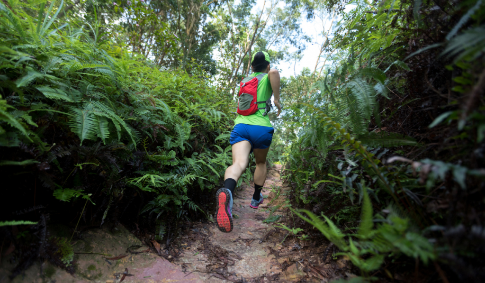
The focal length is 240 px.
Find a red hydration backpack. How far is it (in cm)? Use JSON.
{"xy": [250, 96], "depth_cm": 214.0}
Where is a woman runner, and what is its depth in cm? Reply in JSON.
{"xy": [249, 142], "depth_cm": 211.1}
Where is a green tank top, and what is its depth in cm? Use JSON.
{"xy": [261, 97], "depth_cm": 215.9}
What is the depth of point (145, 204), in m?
1.742
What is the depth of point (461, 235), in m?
0.886
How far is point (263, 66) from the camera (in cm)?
228.0
